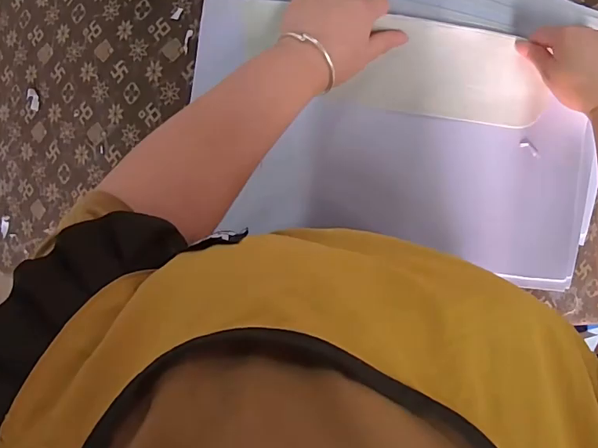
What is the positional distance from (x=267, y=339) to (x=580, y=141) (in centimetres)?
41.9

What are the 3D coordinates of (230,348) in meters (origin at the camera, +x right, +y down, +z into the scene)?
(-0.031, 0.052, 0.201)

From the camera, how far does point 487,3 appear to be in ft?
1.424

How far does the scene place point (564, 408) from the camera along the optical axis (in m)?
0.200

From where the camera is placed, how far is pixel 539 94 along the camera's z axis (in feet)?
1.433

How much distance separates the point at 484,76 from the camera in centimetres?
43.8

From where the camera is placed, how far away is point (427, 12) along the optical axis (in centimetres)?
44.4

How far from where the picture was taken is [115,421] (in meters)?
0.173

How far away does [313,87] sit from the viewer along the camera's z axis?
0.390 m

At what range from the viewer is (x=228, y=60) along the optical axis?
46.0 centimetres

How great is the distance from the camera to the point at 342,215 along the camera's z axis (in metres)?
0.501

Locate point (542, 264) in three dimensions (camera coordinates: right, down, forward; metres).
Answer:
(0.259, 0.045, 0.468)

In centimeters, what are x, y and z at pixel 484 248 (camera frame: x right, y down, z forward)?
(19.3, 2.7, 47.9)
